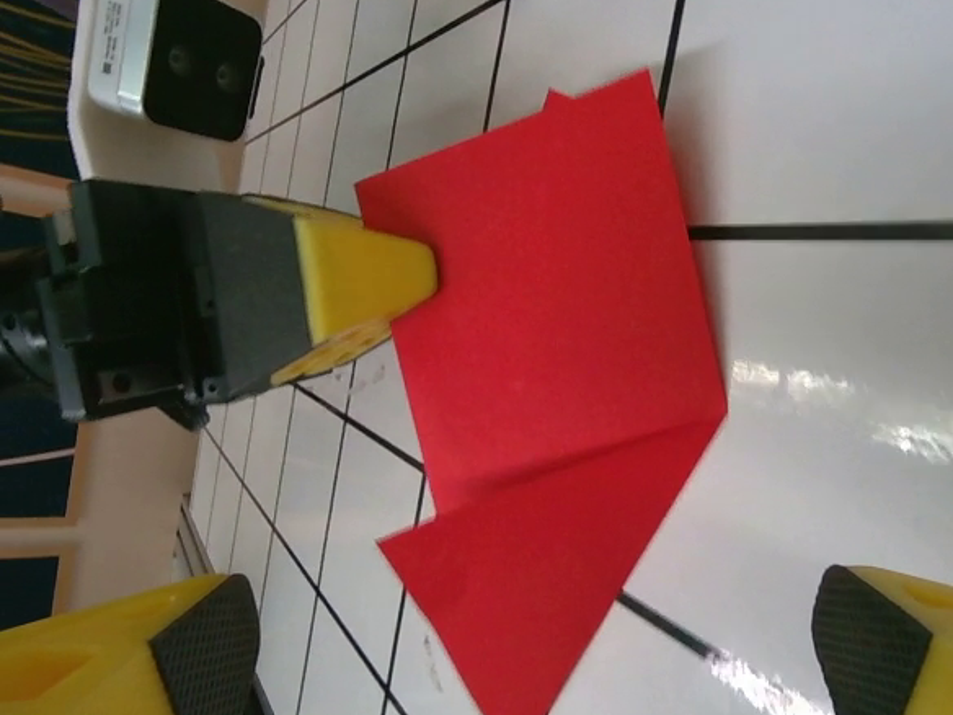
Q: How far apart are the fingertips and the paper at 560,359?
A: ~0.091 m
